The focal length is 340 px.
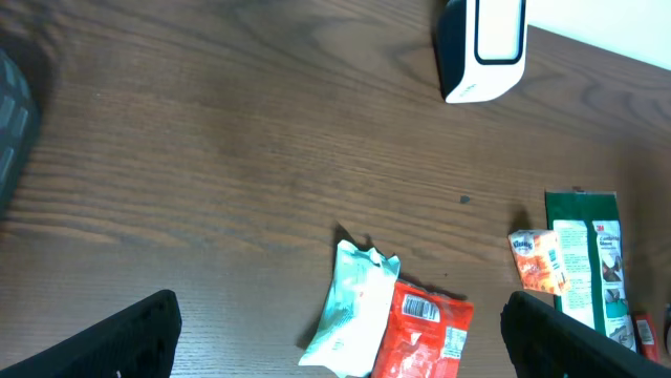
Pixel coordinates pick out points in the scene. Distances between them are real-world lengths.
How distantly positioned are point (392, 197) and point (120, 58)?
1.041 ft

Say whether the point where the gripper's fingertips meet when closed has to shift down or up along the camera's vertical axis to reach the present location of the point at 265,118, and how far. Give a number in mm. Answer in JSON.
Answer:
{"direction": "up", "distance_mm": 110}

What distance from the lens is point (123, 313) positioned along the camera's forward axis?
0.078m

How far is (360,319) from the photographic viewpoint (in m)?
0.340

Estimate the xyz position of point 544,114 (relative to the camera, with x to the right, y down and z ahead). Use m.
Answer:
(0.303, -0.109, 0.496)

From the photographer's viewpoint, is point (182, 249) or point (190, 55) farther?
point (190, 55)

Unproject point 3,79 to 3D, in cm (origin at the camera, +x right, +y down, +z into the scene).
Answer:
(-24.2, -8.0, 24.4)

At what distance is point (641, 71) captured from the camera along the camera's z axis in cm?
57.9

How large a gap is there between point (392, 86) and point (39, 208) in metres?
0.379

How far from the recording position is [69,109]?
0.310 m

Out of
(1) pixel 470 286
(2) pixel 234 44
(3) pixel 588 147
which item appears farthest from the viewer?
(3) pixel 588 147

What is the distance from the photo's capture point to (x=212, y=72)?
13.95 inches

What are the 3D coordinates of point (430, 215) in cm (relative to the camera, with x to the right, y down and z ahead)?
(11.2, 3.2, 41.5)

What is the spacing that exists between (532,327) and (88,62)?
1.315 feet

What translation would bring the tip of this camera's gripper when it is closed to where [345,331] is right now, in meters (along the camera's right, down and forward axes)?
(0.008, 0.105, 0.237)

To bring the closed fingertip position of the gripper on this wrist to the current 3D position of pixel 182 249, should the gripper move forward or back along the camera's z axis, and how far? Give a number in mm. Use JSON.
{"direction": "forward", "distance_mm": 230}

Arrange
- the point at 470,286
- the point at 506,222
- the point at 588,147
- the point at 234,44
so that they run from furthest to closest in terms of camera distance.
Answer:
the point at 588,147 > the point at 506,222 > the point at 470,286 > the point at 234,44

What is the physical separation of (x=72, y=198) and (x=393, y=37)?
15.34 inches

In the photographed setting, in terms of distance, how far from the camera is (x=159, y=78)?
338 millimetres

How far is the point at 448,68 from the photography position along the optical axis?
0.422 meters

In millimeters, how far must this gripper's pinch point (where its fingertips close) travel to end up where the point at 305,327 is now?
281

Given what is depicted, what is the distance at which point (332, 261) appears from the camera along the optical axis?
370 mm

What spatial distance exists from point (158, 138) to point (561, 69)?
56.8cm

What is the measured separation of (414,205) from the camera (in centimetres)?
40.9

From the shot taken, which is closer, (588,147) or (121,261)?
(121,261)

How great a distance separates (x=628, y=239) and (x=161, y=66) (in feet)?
2.231

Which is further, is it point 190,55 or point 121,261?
point 190,55
